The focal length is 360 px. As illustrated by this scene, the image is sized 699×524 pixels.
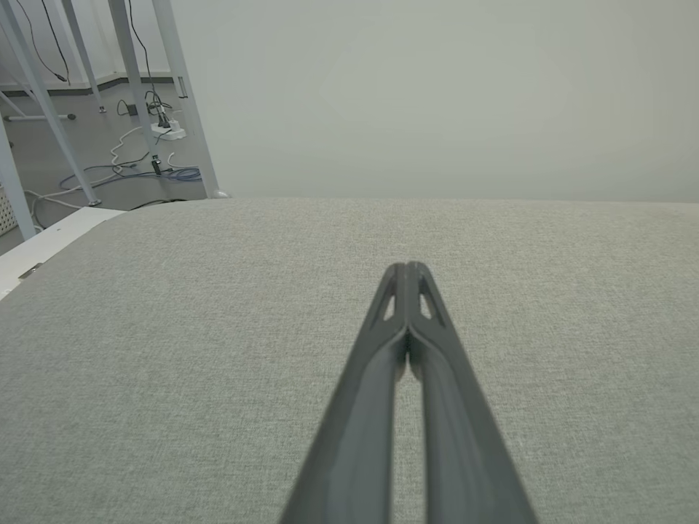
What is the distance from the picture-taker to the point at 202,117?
2.167ft

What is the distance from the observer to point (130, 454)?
0.694 feet

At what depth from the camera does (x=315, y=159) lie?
680 millimetres

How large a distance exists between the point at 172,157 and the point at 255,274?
1556 mm

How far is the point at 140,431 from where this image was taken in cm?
22.2

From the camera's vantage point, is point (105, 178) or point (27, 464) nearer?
point (27, 464)

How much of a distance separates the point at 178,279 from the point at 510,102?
1.838 feet

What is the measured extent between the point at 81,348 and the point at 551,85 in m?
0.687

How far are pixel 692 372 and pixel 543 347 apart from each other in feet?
0.327

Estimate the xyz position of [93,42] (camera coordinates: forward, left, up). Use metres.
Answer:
(2.406, 1.673, 1.439)

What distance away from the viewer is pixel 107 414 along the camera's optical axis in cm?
23.2

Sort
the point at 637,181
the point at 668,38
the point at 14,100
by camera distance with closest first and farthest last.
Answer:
the point at 668,38, the point at 637,181, the point at 14,100

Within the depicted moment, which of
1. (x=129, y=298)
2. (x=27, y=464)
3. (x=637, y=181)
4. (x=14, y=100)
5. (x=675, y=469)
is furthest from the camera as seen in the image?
(x=14, y=100)

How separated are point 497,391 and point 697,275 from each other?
24.5 cm

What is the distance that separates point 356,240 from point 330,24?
15.16 inches

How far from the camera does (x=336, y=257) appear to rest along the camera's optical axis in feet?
1.119

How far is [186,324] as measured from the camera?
0.288 metres

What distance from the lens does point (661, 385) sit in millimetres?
209

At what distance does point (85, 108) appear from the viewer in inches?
94.27

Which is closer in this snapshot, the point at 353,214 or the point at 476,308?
the point at 476,308

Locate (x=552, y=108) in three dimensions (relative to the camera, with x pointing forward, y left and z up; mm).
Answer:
(561, -345, 264)

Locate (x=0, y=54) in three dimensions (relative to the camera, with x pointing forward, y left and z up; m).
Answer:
(2.360, 2.244, 1.330)

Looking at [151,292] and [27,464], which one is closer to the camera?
[27,464]
